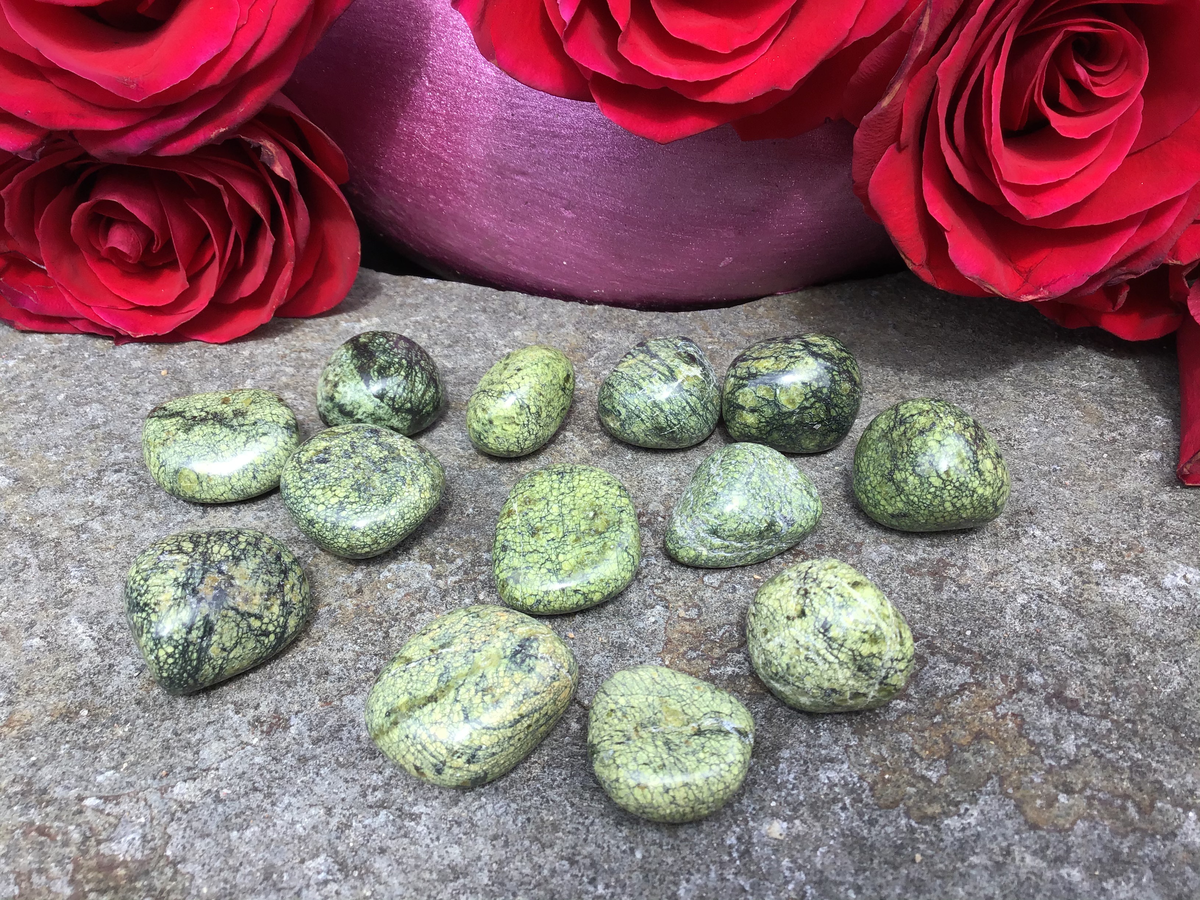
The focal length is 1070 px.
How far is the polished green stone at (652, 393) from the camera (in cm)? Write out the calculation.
Edges: (597, 394), (720, 393)
Actual span ≈ 2.4 cm
Apparent span = √((720 − 597)² + (394 − 393)²) = 123 px
Depth = focal length × actual span / apparent span = 1070 × 2.4 / 123 = 20.9 cm
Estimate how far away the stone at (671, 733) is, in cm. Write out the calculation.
Edges: (588, 743), (753, 743)
Actual span ≈ 2.4 cm
Apparent span = 753 − 588 = 165 px
Depth = focal length × actual span / apparent span = 1070 × 2.4 / 165 = 15.6 cm
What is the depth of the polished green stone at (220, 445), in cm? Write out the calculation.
Edges: (141, 444), (298, 444)
Actual span ≈ 3.0 cm
Apparent span = 298 − 141 = 157 px
Depth = focal length × actual span / apparent span = 1070 × 3.0 / 157 = 20.4 cm
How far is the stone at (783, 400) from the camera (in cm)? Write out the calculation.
Edges: (722, 391), (862, 391)
Actual span ≈ 2.8 cm
Apparent span = 862 − 722 = 140 px
Depth = focal length × actual span / apparent span = 1070 × 2.8 / 140 = 21.4 cm
